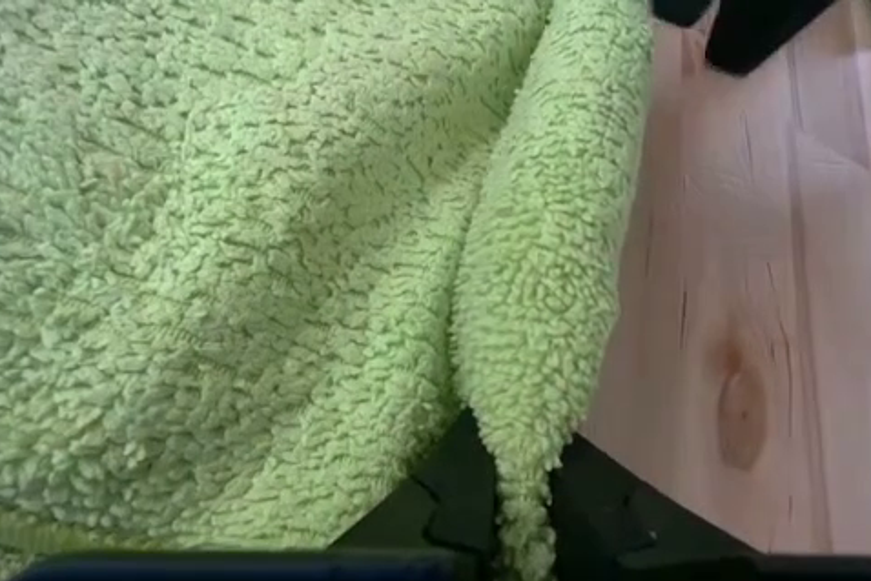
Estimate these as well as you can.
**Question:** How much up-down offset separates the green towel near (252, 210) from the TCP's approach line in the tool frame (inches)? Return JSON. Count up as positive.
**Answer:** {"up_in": 1.6}

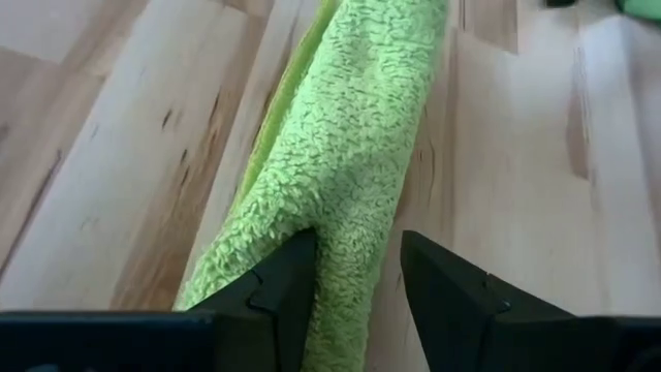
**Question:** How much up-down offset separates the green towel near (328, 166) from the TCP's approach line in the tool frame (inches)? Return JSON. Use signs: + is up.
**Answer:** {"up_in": 1.1}

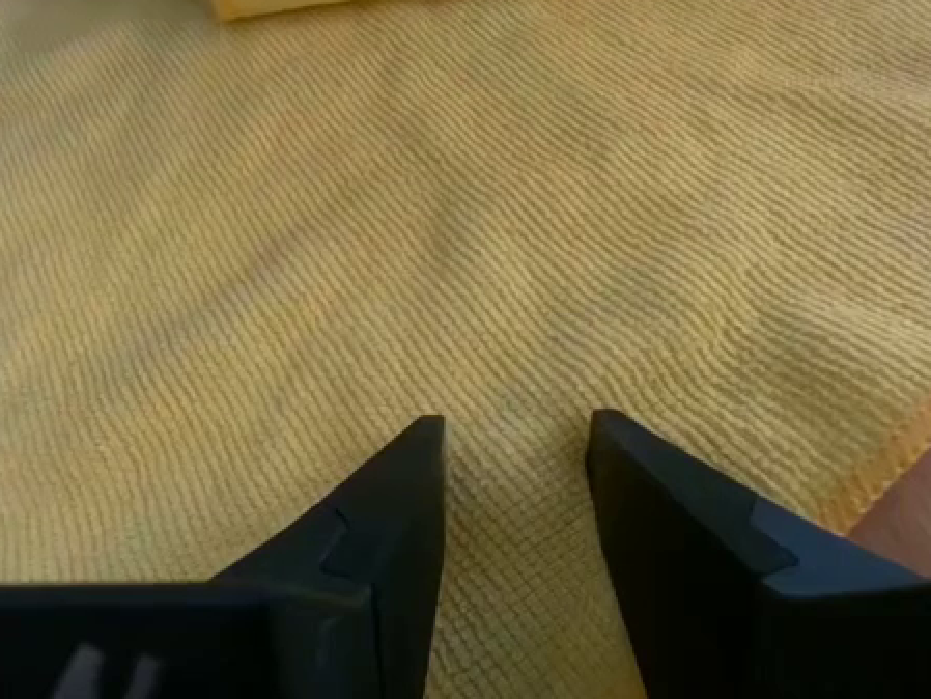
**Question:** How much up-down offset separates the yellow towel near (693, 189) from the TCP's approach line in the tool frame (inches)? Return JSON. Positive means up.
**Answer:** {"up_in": 1.4}

